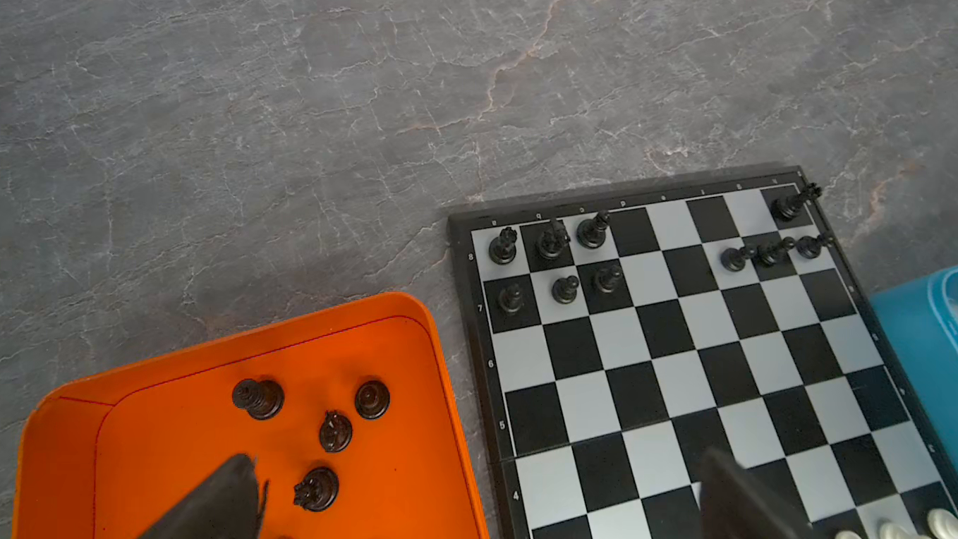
### Which way must the camera pan, right or left, for the board seen at (x=747, y=363) to arrive at the middle of the frame?
A: right
B: left
A: right

### Is it true that the part of the orange tray seen at (x=135, y=431) is anywhere but the left half of the image?
A: no
B: yes
A: no

### Scanning the photo from its right edge to its left, does the centre come after or before the board seen at (x=747, y=363)?
A: before
B: after
B: after

